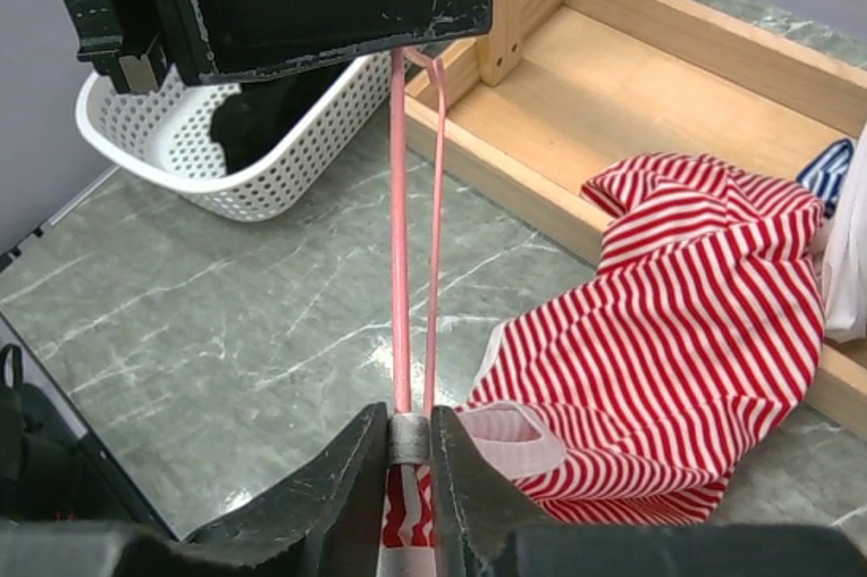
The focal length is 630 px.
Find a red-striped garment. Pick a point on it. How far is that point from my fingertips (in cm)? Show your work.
Where the fingertips would meet: pixel (406, 420), depth ≈ 14.9 cm
Red-striped garment: pixel (623, 400), depth ≈ 40.8 cm
Ahead = object depth - fingertip depth = 40.8 - 14.9 = 25.9 cm
Right of the fingertips ≈ 13.3 cm
Down from the fingertips ≈ 1.9 cm
Distance = √(ahead² + right² + down²) = √(25.9² + 13.3² + 1.9²) = 29.2 cm
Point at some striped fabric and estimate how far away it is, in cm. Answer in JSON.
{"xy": [823, 175], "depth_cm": 47.9}
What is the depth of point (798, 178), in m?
0.492
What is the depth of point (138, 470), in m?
0.502
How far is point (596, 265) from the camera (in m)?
0.496
